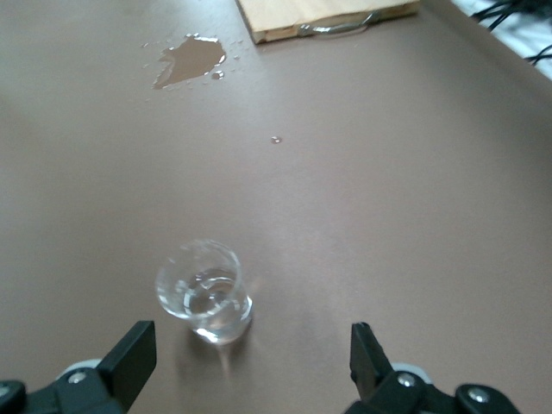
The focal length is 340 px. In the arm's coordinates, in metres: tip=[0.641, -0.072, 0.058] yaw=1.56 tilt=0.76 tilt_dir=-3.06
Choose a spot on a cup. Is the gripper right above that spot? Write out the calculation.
Cup: at (200, 289)
Going straight down, the gripper lands at: (270, 359)
Error right in the picture: about -0.053 m
Error up in the picture: about 0.050 m
Picture right, in the arm's axes = (cos(yaw), sin(yaw)) = (cos(1.56), sin(1.56)) = (0.011, 1.000)
Picture up, in the arm's axes = (-sin(yaw), cos(yaw)) = (-1.000, 0.011)
Move = error right * picture right + error up * picture up = -0.053 * (0.011, 1.000) + 0.050 * (-1.000, 0.011) = (-0.051, -0.052) m
Target = tip + move = (0.641, -0.072) + (-0.051, -0.052) = (0.590, -0.124) m
Distance to move = sqrt((-0.051)^2 + (-0.052)^2) = 0.073 m
Lined up (within 0.02 m)? 0.073 >= 0.02, so no
